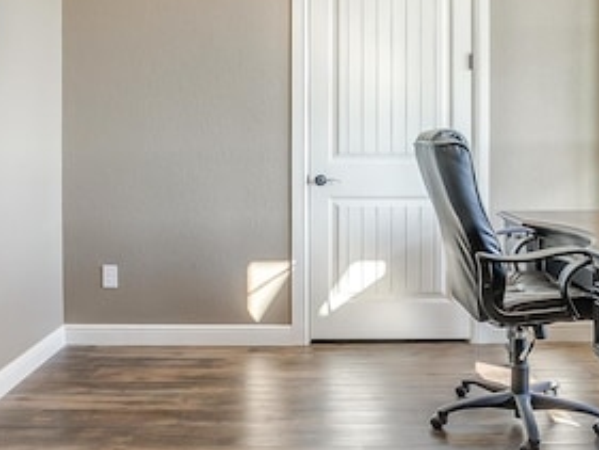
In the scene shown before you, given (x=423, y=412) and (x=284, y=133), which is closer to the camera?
(x=423, y=412)

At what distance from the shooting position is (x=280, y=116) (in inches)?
142

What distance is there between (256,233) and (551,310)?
5.62 feet

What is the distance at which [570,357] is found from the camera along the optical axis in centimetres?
339

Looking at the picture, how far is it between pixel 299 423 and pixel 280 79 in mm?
1744

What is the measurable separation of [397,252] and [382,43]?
3.65ft

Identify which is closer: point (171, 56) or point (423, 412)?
point (423, 412)

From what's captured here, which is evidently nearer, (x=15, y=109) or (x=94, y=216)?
(x=15, y=109)

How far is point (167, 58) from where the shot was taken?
3595 mm

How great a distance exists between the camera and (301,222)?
3644 mm

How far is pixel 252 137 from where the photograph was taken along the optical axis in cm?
362

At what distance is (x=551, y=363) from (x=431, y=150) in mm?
1540

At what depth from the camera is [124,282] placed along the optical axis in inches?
148

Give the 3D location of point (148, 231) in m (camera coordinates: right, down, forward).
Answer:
(-0.79, 0.02, 3.71)

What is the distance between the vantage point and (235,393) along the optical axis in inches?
119

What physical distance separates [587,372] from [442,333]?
0.78 meters

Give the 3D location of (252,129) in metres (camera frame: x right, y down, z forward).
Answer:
(-0.24, -0.51, 3.61)

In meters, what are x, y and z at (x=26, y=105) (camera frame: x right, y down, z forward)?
(-1.24, -0.56, 3.23)

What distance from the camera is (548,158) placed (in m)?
3.56

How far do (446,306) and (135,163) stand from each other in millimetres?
1804

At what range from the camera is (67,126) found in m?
3.66
